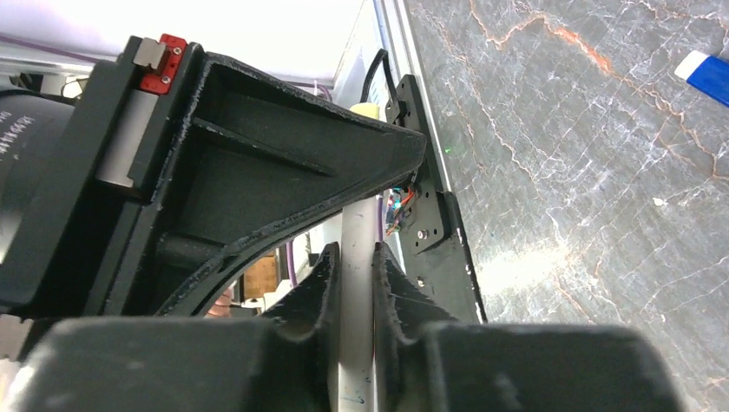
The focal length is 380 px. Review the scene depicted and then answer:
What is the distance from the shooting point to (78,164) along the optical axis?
3.78 inches

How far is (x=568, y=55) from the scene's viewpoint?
0.789ft

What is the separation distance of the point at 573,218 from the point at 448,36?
0.22 metres

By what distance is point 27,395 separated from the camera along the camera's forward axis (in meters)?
0.03

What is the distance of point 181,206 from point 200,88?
0.04 metres

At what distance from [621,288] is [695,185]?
66mm

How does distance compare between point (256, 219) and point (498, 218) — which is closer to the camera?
point (256, 219)

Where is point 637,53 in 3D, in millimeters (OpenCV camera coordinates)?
(146, -82, 200)

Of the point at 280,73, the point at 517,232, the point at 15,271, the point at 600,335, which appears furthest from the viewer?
the point at 280,73

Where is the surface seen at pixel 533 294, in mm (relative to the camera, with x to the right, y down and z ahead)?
(120, 63, 266)

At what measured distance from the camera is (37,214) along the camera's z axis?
9.2 cm

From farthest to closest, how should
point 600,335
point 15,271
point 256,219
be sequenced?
point 256,219 → point 15,271 → point 600,335

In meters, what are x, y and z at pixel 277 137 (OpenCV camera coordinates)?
(-0.031, -0.024, 0.131)

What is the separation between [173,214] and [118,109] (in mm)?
33

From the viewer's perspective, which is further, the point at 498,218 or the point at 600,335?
the point at 498,218

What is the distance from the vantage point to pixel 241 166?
0.416ft

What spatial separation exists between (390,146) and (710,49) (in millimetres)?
158

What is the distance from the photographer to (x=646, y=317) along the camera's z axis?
19.5 centimetres

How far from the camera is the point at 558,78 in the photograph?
247 millimetres

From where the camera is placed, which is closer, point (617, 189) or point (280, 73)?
point (617, 189)

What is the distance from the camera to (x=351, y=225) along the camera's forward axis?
0.443ft

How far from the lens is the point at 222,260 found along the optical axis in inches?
4.36

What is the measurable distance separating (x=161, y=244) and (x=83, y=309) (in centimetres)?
2.5
